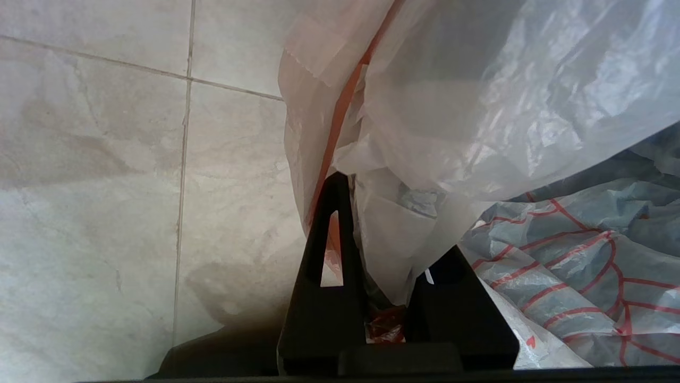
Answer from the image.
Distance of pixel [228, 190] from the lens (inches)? Roughly 15.4 inches.
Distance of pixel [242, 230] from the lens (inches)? Roughly 16.8 inches.
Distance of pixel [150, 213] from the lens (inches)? Roughly 15.3 inches.
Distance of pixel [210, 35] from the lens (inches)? Roughly 12.0 inches.
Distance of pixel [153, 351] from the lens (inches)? Roughly 20.5 inches.
